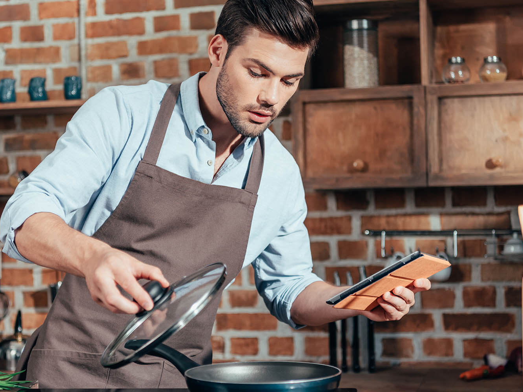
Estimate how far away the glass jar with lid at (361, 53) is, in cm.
233.0
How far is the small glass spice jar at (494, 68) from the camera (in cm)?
225.8
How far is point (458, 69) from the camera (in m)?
2.289
